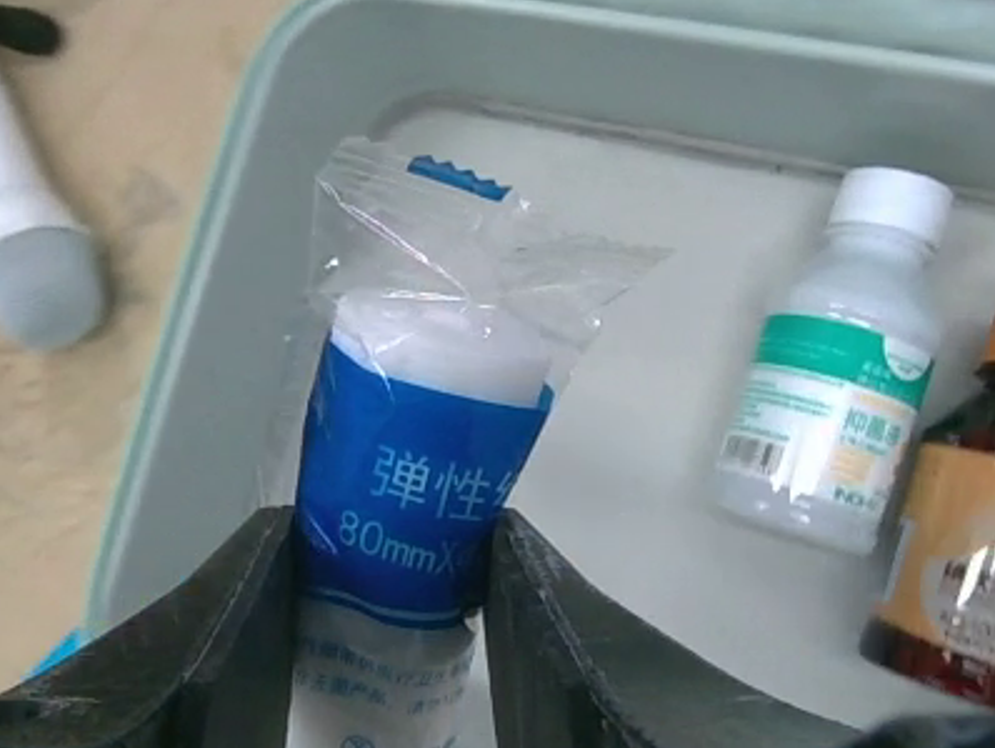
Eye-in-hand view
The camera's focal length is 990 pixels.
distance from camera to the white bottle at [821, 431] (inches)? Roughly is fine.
The camera is separated from the white bottle at [821, 431] by 10 inches.
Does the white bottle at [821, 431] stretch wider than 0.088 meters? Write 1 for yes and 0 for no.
0
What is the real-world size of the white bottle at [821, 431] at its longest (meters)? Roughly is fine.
Taking its longest dimension, the white bottle at [821, 431] measures about 0.10 meters.
